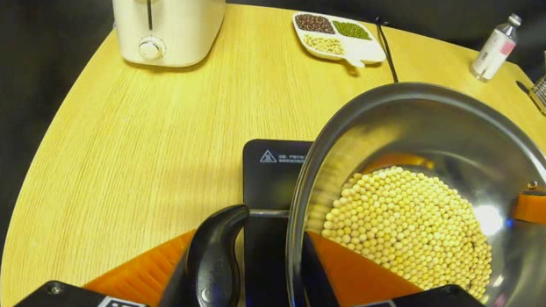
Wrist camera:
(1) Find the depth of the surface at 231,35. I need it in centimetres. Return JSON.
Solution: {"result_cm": 40.9}
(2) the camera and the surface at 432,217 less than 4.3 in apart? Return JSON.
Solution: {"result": false}
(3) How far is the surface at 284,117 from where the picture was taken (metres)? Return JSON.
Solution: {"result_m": 0.321}
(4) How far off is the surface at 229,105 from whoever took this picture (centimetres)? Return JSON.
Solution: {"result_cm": 31.7}
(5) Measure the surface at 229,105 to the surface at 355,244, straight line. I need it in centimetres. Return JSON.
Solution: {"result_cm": 22.2}
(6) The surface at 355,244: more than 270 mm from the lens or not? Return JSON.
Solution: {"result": false}
